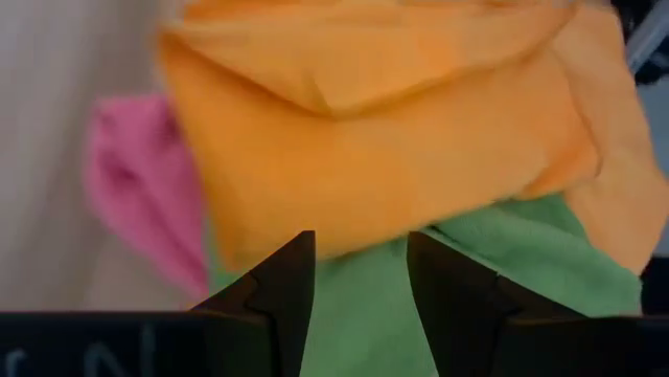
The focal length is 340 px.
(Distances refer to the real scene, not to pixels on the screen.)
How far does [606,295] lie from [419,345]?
0.183m

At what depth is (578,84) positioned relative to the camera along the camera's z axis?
329mm

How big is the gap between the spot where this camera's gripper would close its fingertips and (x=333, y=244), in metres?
0.038

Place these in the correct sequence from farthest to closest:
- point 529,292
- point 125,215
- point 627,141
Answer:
point 627,141 → point 125,215 → point 529,292

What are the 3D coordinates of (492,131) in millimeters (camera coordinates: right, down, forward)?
(108, -41, 233)

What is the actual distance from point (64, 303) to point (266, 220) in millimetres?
94

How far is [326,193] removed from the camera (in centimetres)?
15.0

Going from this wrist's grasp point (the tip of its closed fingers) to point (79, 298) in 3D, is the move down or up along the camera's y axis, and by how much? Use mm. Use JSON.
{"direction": "down", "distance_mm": 27}

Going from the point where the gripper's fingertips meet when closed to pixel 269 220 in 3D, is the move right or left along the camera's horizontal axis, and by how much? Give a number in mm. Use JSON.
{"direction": "left", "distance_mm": 38}

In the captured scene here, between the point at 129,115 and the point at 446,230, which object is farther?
the point at 446,230

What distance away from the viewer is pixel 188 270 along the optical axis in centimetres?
14.5

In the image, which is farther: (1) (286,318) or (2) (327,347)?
(2) (327,347)

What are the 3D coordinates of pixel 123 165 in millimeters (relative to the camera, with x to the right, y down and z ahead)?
(-88, -11, 139)

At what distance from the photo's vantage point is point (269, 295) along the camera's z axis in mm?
65

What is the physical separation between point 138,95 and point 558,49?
358 mm

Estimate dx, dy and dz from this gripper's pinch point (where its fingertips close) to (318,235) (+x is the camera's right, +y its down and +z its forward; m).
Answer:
(-0.018, -0.001, 0.034)

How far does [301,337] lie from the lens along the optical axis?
85mm

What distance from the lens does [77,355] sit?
0.034m

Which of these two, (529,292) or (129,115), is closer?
(529,292)

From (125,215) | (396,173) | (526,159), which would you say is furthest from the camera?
(526,159)

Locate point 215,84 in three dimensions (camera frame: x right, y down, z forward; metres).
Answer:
(-0.052, -0.046, 0.145)

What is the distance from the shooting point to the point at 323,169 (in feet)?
0.503

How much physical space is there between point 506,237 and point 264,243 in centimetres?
15.1

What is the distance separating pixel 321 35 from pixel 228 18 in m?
0.059

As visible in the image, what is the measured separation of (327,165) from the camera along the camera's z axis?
0.155 m

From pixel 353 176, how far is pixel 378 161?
0.018 m

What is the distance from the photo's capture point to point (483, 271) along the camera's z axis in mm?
76
